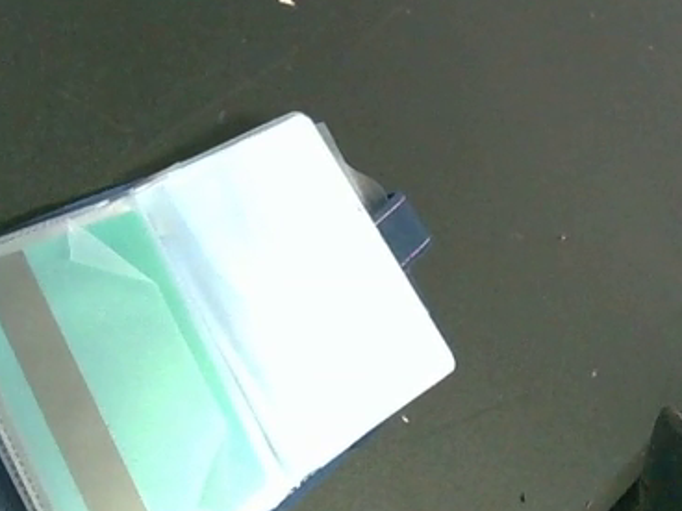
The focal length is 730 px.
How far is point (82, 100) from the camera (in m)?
0.219
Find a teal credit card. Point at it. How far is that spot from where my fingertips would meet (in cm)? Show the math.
Where the fingertips would meet: at (312, 455), depth ≈ 9.6 cm
Teal credit card: at (143, 458), depth ≈ 17.9 cm
Ahead = object depth − fingertip depth = 17.9 − 9.6 = 8.3 cm
Right of the fingertips ≈ -4.1 cm
Down from the fingertips ≈ 3.0 cm
Straight-line distance = √(ahead² + right² + down²) = √(8.3² + (-4.1)² + 3.0²) = 9.7 cm
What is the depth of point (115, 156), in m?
0.218
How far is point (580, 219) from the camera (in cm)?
33.7
